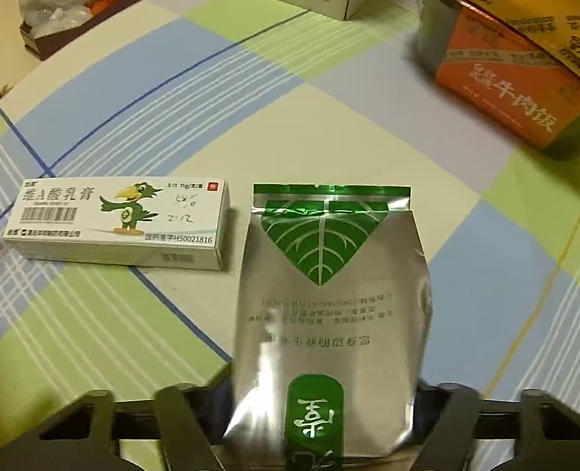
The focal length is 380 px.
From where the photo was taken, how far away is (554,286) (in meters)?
0.200

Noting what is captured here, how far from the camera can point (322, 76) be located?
10.58 inches

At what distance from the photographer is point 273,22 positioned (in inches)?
11.84

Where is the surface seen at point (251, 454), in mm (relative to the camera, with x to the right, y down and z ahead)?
(-12, 61, 96)

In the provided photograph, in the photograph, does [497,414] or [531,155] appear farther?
[531,155]

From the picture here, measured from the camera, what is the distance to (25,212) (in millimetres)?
173

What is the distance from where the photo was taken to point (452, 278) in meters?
0.199

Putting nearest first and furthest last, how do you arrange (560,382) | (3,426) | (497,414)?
(497,414), (3,426), (560,382)

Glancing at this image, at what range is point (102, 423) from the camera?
0.068 metres

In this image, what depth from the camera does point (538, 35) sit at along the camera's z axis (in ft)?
0.562

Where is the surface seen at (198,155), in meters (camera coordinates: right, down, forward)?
(-0.056, -0.049, 0.227)

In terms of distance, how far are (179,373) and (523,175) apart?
25.7cm

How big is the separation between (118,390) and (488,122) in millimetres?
303

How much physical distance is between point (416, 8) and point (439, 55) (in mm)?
141

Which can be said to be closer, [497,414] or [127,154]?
[497,414]

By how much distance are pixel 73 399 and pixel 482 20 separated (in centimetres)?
31.4

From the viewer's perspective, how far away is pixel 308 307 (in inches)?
4.80

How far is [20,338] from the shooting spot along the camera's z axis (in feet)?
0.547

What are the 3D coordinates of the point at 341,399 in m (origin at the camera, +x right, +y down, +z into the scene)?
(0.014, 0.047, 0.102)

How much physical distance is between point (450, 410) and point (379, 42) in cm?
30.7

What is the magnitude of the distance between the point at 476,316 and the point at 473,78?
0.557ft

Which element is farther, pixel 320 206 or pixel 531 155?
pixel 531 155

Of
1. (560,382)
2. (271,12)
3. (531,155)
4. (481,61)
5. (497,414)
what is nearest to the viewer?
(497,414)
